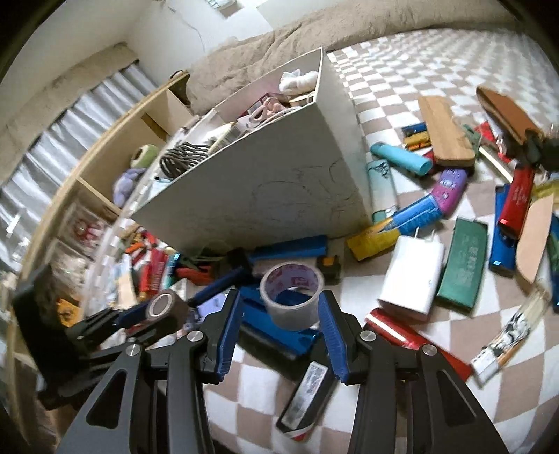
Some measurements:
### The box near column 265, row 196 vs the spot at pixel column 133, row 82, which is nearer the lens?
box near column 265, row 196

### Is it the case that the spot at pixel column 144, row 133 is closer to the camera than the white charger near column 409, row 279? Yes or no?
no

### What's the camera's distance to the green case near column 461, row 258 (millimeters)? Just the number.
105

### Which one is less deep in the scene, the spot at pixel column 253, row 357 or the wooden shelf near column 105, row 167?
spot at pixel column 253, row 357

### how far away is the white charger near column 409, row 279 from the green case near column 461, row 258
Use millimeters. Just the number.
44

